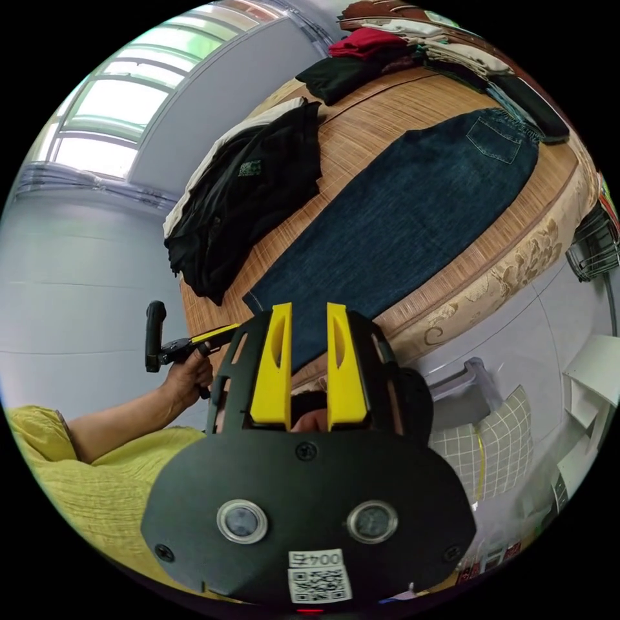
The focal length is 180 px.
Which is at less depth: the jeans at (413, 206) or the surface at (238, 317)?
1: the jeans at (413, 206)
2: the surface at (238, 317)
Answer: 1
I need to know: is the surface at (393, 282) over 20cm from the camera?
1: No
2: Yes
Answer: 2
Identify the one closer to the camera: the surface at (213, 186) or the surface at (278, 168).
1: the surface at (213, 186)
2: the surface at (278, 168)
Answer: 2
Depth check: which is nearer the camera, the surface at (442, 209) or the surface at (160, 380)?
1: the surface at (442, 209)
2: the surface at (160, 380)
Answer: 1
